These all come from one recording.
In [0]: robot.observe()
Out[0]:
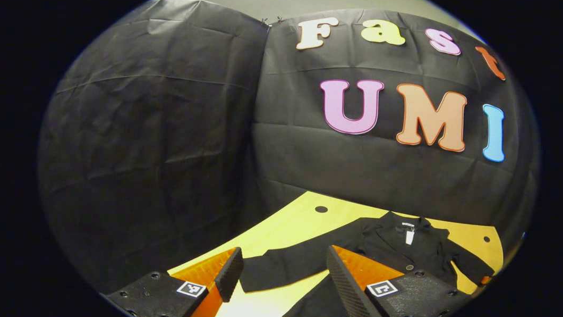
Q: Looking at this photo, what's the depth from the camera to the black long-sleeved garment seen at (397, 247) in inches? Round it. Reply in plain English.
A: 14 inches.
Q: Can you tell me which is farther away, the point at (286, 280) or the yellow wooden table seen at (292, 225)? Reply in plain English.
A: The yellow wooden table seen at (292, 225).
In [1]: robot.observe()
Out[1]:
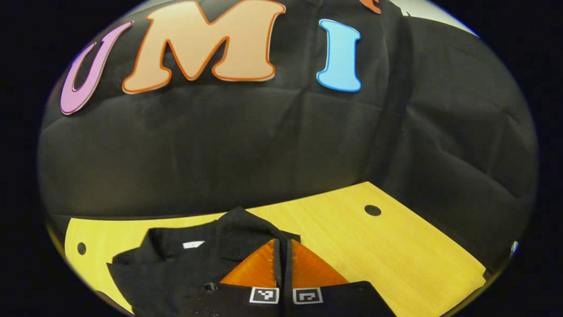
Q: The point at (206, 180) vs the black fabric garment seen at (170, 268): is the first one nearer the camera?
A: No.
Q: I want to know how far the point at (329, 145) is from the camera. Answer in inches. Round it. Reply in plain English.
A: Roughly 18 inches.
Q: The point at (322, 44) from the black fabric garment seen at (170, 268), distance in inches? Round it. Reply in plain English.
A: My estimate is 25 inches.
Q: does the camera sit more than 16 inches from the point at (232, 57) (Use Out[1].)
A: No.
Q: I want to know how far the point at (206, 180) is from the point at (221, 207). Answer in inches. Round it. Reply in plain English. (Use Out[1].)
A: Estimated: 4 inches.
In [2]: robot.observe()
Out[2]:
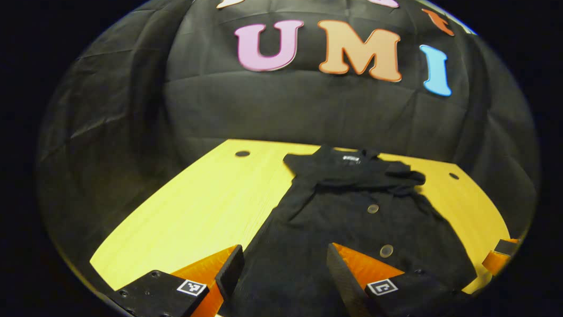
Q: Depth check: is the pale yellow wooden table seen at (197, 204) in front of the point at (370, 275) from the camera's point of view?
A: No.
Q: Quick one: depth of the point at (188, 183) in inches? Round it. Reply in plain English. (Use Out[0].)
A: The camera is 27 inches from the point at (188, 183).
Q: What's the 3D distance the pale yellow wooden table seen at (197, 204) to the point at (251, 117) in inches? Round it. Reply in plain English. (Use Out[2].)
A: Just about 20 inches.
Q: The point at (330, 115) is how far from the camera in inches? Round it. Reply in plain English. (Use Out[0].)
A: 31 inches or so.
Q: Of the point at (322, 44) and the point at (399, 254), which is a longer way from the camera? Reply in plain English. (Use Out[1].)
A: The point at (322, 44).
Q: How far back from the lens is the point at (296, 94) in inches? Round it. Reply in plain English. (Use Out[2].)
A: Looks like 24 inches.
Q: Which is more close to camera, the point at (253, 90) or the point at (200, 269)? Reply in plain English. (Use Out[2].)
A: the point at (200, 269)
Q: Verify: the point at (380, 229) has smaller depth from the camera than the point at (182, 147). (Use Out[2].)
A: Yes.
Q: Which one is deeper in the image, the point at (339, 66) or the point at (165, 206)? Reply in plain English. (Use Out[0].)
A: That would be the point at (339, 66).
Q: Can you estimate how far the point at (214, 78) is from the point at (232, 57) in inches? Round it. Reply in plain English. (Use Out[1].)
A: The distance is about 3 inches.
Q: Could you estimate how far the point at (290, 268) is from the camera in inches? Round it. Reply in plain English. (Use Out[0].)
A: Roughly 13 inches from the viewpoint.
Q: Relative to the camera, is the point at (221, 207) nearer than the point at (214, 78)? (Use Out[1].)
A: No.
